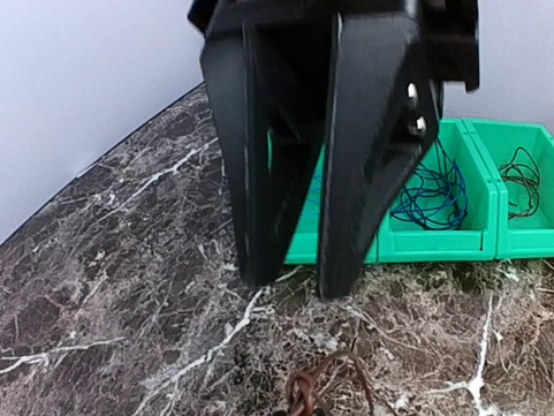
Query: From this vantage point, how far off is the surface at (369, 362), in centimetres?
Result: 31.4 centimetres
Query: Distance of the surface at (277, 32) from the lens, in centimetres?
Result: 11.4 centimetres
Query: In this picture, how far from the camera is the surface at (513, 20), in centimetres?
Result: 48.8 centimetres
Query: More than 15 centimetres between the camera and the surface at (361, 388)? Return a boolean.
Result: true
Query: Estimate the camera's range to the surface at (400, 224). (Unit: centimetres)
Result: 42.5 centimetres
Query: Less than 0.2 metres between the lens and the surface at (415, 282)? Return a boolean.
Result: false
